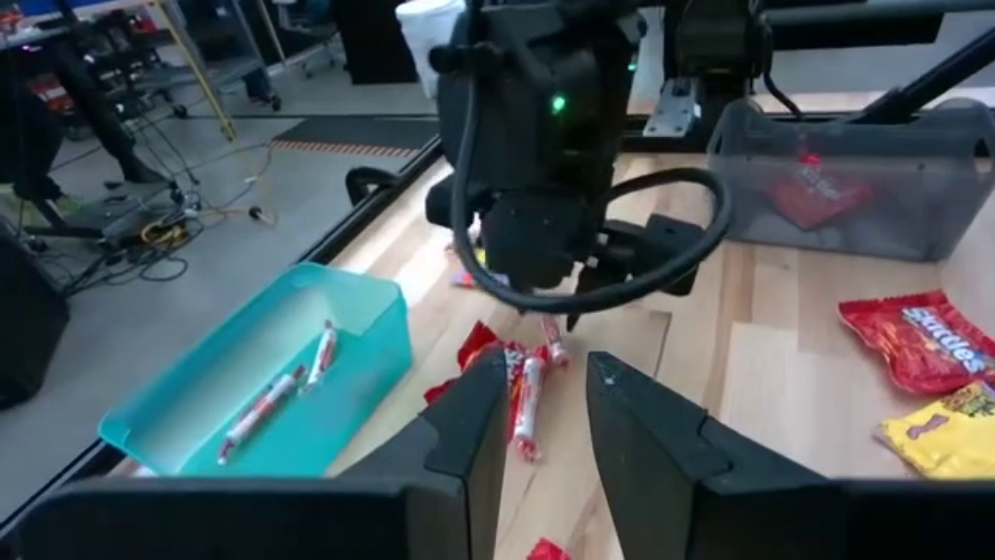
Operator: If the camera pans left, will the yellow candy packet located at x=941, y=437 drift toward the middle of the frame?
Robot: no
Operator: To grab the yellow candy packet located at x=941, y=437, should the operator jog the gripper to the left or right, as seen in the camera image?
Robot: right
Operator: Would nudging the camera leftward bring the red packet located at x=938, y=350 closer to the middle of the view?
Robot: no
